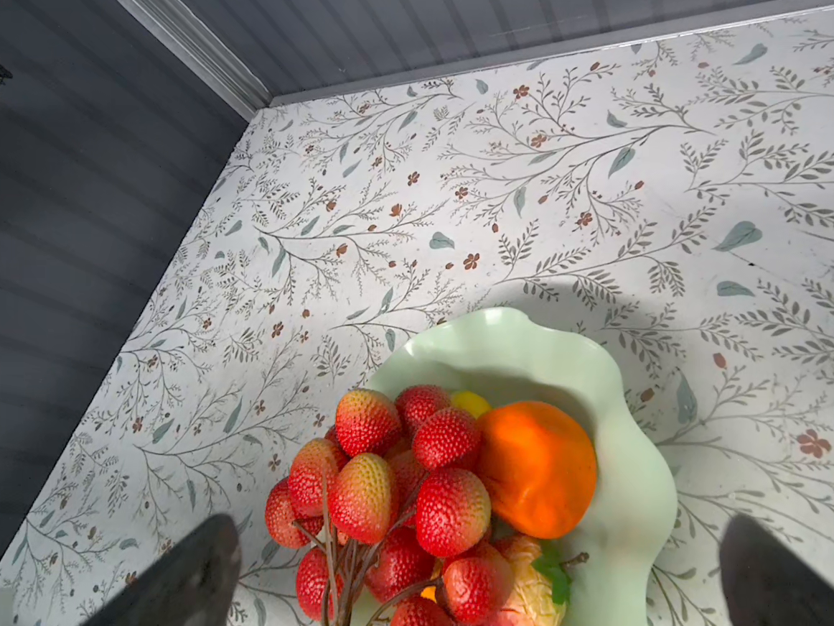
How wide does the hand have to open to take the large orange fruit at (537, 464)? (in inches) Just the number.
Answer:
2.7
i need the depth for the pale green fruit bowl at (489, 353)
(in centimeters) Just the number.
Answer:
34.7
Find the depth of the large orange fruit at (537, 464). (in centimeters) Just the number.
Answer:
26.3
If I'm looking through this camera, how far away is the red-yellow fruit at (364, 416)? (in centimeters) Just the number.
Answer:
27.6
